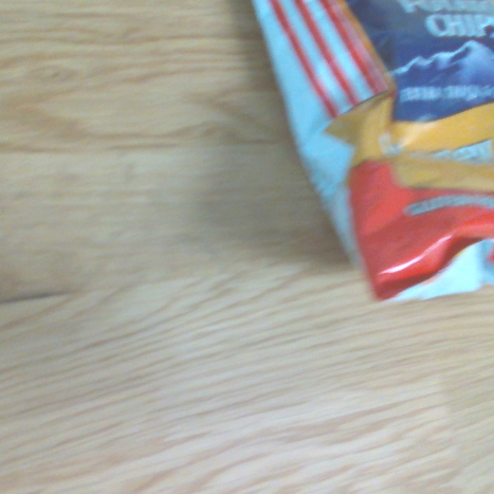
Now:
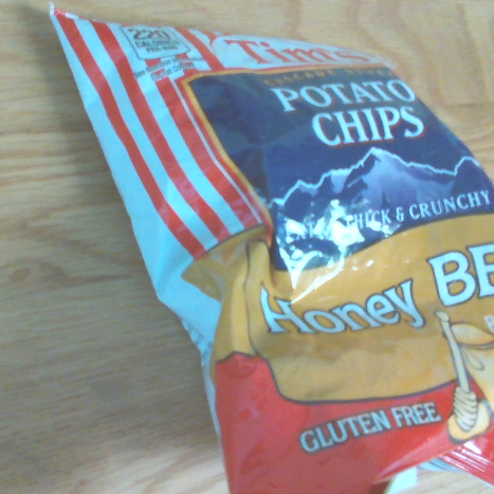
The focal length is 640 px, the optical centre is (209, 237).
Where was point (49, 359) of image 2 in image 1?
[225, 189]
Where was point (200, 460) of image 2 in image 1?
[320, 273]
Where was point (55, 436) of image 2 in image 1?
[228, 238]
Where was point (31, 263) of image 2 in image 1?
[216, 126]
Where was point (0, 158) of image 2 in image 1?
[199, 53]
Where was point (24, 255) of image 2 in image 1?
[212, 120]
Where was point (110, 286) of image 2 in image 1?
[266, 149]
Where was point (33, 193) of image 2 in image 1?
[219, 79]
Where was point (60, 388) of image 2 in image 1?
[232, 209]
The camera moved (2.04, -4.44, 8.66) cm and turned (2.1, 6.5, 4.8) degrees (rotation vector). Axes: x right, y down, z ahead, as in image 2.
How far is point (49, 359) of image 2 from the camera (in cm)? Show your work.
Match in image 1: (225, 189)
Lens distortion: small
Corrected for the turn = (225, 189) rotated by (-2.1, -6.5, -4.8) degrees = (149, 214)
Shift in y = 214 - 359 = -145 px
Pixels from centre = 214 - 237 = -23 px
Depth = (focal length * move down - pixels from centre * move ahead) / shift = (640 * (-4.44) - (-23) * 8.66) / (-145) = (-2841.6 - (-199.18)) / (-145) = -2642.42 / (-145) = 18.2 cm
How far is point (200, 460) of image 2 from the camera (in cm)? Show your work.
Match in image 1: (320, 273)
Lens distortion: small
Corrected for the turn = (320, 273) rotated by (-2.1, -6.5, -4.8) degrees = (250, 290)
Shift in y = 290 - 460 = -170 px
Pixels from centre = 290 - 237 = 53 px
Depth = (focal length * move down - pixels from centre * move ahead) / shift = (640 * (-4.44) - 53 * 8.66) / (-170) = (-2841.6 - 458.98) / (-170) = -3300.58 / (-170) = 19.4 cm
